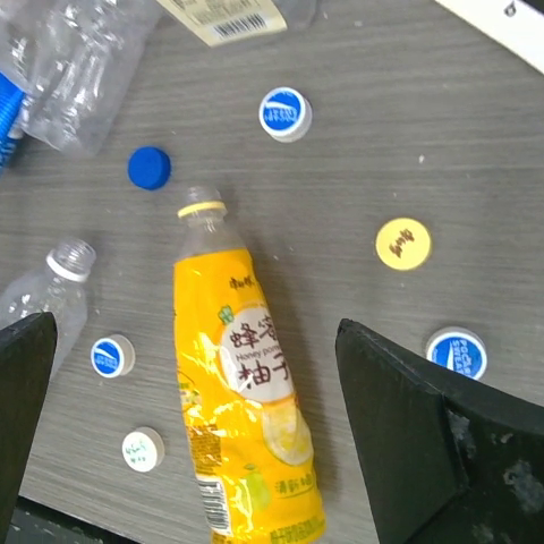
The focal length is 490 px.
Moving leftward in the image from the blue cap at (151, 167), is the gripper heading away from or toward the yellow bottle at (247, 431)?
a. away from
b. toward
a
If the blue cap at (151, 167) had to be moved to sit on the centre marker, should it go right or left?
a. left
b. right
b
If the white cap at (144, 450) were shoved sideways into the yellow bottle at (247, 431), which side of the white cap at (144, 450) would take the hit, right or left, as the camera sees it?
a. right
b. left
a
